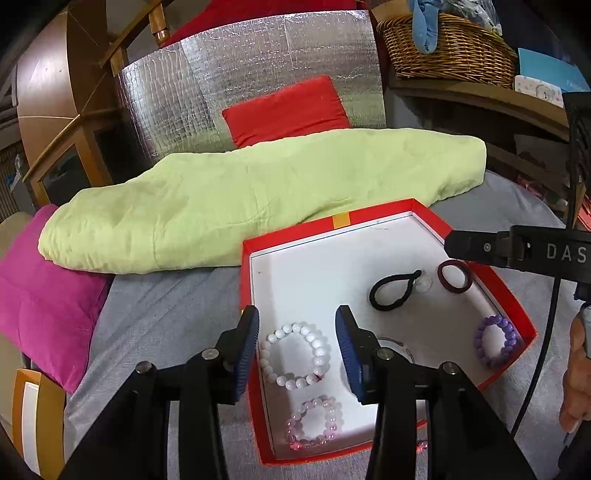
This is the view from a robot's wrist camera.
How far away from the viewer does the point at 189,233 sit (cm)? Roughly 26.9 centimetres.
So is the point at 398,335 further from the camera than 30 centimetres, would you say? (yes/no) no
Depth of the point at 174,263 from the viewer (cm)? I'd say 28.0 centimetres.
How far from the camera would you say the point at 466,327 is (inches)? Estimated at 6.7 inches.
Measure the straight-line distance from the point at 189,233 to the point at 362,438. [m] They're about 0.290 metres apart.
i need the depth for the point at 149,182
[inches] I'd estimate 15.6 inches.
